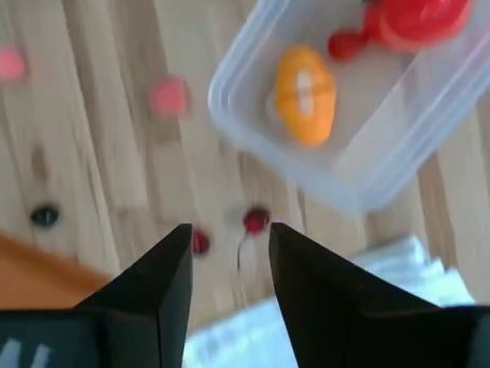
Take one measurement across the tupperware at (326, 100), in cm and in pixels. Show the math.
Actual span: about 19.8 cm
Edges: (208, 100), (476, 100)
Span in the image = 476 - 208 = 268 px
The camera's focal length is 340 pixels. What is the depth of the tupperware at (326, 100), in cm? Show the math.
Depth = focal length * actual span / span in the image = 340 * 19.8 / 268 = 25.1 cm
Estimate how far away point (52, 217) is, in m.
0.329
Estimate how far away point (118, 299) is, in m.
0.060
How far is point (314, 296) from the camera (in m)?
0.072
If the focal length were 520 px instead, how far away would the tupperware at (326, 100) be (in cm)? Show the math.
Depth = focal length * actual span / span in the image = 520 * 19.8 / 268 = 38.4 cm
